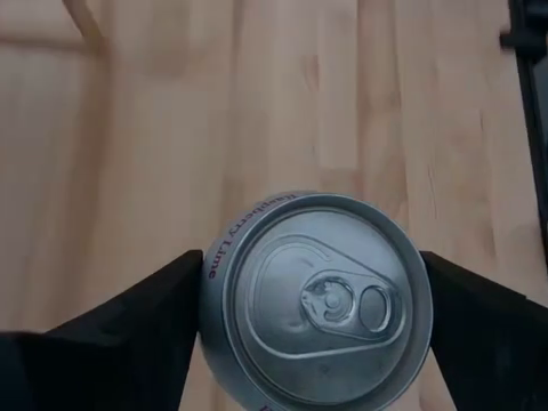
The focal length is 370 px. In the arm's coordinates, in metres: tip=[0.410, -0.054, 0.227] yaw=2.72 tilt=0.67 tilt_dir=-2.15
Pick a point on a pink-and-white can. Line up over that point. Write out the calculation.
Pink-and-white can: at (313, 299)
Going straight down, the gripper lands at: (317, 273)
Error right in the image: about -0.006 m
Error up in the image: about -0.009 m
Image right, in the arm's axes = (cos(yaw), sin(yaw)) = (cos(2.72), sin(2.72)) = (-0.912, 0.409)
Image up, in the arm's axes = (-sin(yaw), cos(yaw)) = (-0.409, -0.912)
Move = error right * image right + error up * image up = -0.006 * (-0.912, 0.409) + (-0.009) * (-0.409, -0.912) = (0.009, 0.006) m
New position = tip + move = (0.410, -0.054) + (0.009, 0.006) = (0.419, -0.048) m
Distance to move = sqrt(0.009^2 + 0.006^2) = 0.011 m
Lined up to begin with (within 0.02 m)? 0.011 < 0.02, so yes
